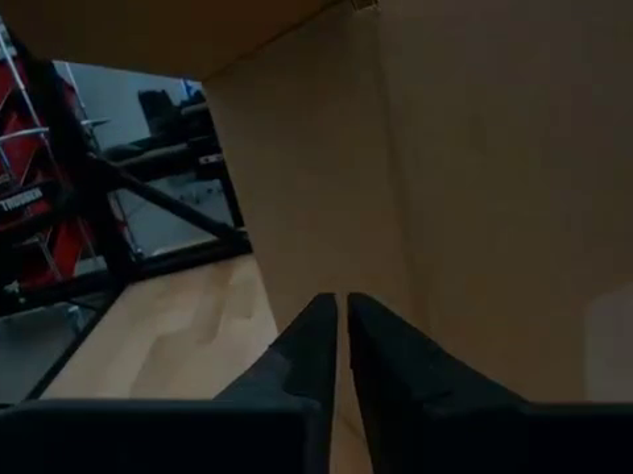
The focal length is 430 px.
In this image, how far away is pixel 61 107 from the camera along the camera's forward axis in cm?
68.9

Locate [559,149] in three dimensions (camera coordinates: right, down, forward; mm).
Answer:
(99, -36, 178)

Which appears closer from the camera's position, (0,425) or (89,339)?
(0,425)

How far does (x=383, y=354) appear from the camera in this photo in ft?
0.240

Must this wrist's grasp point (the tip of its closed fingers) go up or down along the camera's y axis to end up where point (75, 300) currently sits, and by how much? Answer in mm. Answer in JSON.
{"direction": "down", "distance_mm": 101}

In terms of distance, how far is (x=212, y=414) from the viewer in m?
0.033

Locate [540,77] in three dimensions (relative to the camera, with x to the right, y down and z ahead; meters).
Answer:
(0.085, -0.061, 0.165)

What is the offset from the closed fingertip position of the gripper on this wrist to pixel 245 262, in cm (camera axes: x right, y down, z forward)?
(-13.2, 2.7, 65.0)

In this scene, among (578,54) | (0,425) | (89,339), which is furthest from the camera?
(89,339)

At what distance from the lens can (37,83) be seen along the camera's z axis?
671 millimetres

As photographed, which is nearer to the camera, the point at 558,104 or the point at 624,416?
the point at 624,416

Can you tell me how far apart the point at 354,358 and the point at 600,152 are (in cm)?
16.2

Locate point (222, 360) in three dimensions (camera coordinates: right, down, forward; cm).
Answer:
(-10.5, 13.7, 46.8)

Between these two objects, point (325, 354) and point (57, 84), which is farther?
point (57, 84)

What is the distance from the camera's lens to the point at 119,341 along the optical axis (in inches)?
22.39

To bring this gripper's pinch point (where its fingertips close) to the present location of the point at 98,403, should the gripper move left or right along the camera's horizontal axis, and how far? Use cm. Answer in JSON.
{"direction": "left", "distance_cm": 2.3}

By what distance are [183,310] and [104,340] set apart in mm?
115

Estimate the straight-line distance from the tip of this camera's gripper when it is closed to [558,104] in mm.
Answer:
130

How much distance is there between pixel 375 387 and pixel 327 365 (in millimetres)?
16

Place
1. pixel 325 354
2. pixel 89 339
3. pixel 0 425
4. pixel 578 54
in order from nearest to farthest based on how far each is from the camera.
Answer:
pixel 0 425, pixel 325 354, pixel 578 54, pixel 89 339

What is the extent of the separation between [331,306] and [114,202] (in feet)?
2.528

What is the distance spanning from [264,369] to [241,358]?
41.7 centimetres

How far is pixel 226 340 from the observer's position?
1.672 feet

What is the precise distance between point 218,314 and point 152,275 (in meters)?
0.271

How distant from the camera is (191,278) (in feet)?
2.432

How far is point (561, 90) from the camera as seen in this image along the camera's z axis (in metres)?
0.170

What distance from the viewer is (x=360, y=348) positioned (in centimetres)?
8.8
